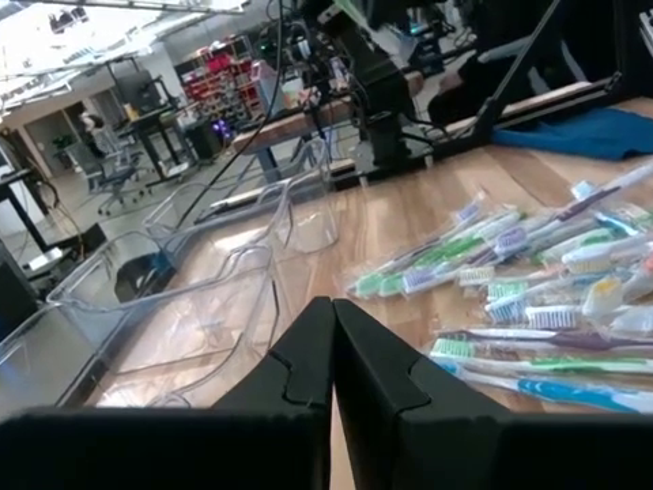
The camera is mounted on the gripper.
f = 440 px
Question: Give the two-axis move, ignoring depth, that centers the gripper on the purple-bristled toothbrush located at (529, 339). (Unit: cm) Just the number. Use signs: + is right and up.
Answer: +15.3, -10.8

Question: Checking: how far is the purple-bristled toothbrush located at (529, 339) from my camera right now in cm? Just the number.
Answer: 30.5

